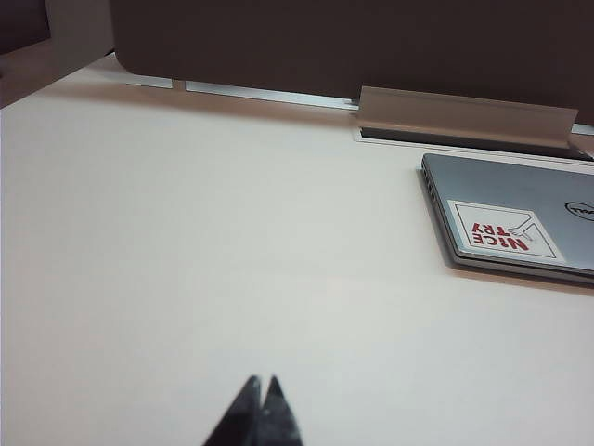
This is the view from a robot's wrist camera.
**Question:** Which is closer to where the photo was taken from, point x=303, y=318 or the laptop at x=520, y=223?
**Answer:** point x=303, y=318

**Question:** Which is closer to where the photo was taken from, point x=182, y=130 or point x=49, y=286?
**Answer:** point x=49, y=286

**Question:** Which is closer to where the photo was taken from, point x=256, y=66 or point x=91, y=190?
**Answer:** point x=91, y=190

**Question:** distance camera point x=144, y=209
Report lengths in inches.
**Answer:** 16.5

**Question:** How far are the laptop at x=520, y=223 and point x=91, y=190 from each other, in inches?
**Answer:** 17.4

